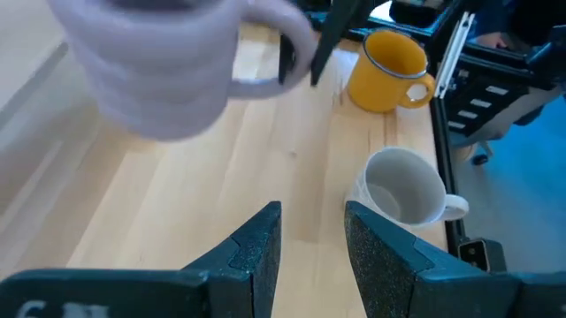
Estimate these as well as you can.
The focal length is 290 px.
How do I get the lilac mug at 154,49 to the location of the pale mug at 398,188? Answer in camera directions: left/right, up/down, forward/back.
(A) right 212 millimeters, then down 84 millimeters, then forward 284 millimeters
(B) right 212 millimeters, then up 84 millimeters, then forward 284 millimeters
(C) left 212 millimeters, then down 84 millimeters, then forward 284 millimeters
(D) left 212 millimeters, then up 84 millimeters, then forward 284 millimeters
A
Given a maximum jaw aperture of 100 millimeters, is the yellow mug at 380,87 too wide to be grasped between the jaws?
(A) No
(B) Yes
B
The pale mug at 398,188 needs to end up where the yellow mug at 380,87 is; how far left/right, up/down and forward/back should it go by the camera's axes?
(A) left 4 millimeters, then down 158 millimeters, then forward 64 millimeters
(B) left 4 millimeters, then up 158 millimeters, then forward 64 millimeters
B
